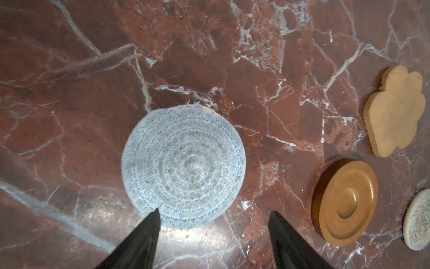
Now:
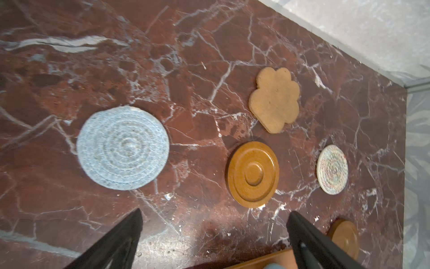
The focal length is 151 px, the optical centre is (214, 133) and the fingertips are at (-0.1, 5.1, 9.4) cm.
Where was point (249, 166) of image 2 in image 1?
[345, 192]
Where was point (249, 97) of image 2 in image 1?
[367, 100]
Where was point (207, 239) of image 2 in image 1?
out of view
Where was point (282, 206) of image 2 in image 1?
[359, 249]
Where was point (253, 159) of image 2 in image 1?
[352, 184]
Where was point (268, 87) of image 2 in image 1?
[394, 93]
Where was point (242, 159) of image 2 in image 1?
[341, 181]
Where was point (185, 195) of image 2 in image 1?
[264, 208]
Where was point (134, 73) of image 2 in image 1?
[249, 18]
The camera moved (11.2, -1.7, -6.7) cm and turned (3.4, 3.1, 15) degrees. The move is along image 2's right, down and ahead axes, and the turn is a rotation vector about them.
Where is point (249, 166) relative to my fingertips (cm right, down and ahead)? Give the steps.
Match in image 1: (345, 192)
Lens distortion: small
With the camera's turn undone = (345, 192) rotated by (-3.4, -3.1, -15) degrees = (345, 165)
Shift in x = 345 - 249 = 96 px
Pixels from centre = 345 - 214 = 131 px
Depth = (focal length × move right - pixels from centre × move ahead) / shift = (151 × 11.2 - 131 × (-6.7)) / 96 = (1691.2 - (-877.7)) / 96 = 2568.9 / 96 = 26.8 cm
Right of the camera ≈ 6.2 cm
Down from the camera ≈ 5.5 cm
From the fingertips = (right, down, depth) - fingertips = (6.2, 5.5, 26.8) - (-0.1, 5.1, 9.4) = (6.3, 0.4, 17.4) cm
If I closed now, would that point be between the fingertips? no
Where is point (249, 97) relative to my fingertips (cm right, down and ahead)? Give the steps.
Match in image 1: (367, 100)
Lens distortion: small
With the camera's turn undone = (367, 100) rotated by (-3.4, -3.1, -15) degrees = (337, 76)
Shift in x = 337 - 249 = 88 px
Pixels from centre = 337 - 214 = 123 px
Depth = (focal length × move right - pixels from centre × move ahead) / shift = (151 × 11.2 - 123 × (-6.7)) / 88 = (1691.2 - (-824.1)) / 88 = 2515.3 / 88 = 28.6 cm
Right of the camera ≈ 6.6 cm
Down from the camera ≈ -6.4 cm
From the fingertips = (right, down, depth) - fingertips = (6.6, -6.4, 28.6) - (-0.1, 5.1, 9.4) = (6.7, -11.5, 19.2) cm
If I closed now, would that point be between the fingertips? no
